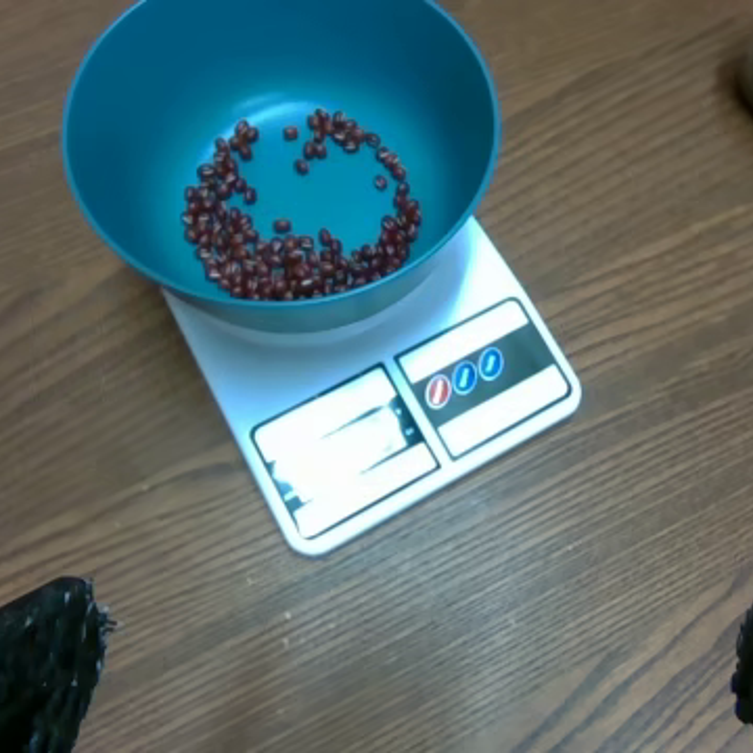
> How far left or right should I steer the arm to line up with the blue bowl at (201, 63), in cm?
left 10.6 centimeters
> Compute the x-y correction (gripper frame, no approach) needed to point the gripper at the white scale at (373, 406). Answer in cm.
left 2.7 centimeters / down 7.6 centimeters
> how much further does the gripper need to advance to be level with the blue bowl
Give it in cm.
26.9 centimeters
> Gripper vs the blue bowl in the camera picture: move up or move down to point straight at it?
up
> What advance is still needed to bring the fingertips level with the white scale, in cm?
20.0 centimeters
